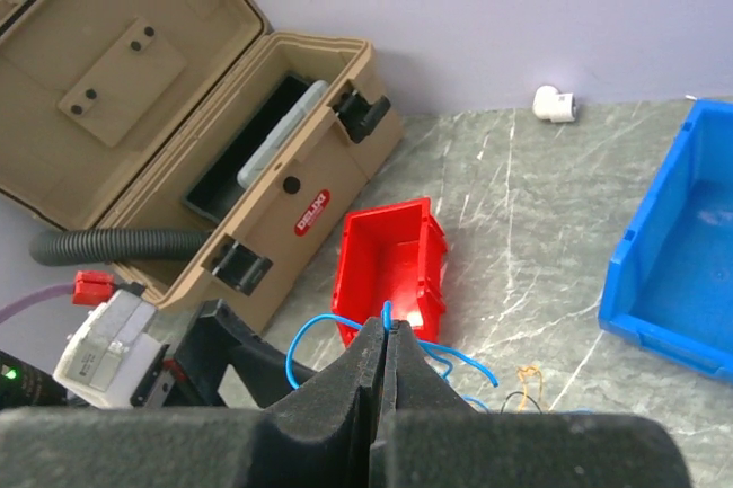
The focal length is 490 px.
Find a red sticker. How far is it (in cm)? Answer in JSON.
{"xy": [323, 197], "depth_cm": 70.5}
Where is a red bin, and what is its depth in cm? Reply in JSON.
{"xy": [393, 239], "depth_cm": 67.9}
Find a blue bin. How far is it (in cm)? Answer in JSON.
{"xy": [718, 287], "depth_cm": 49.9}
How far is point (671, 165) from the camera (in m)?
0.47
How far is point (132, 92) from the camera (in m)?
0.70
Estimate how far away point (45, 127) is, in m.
0.65
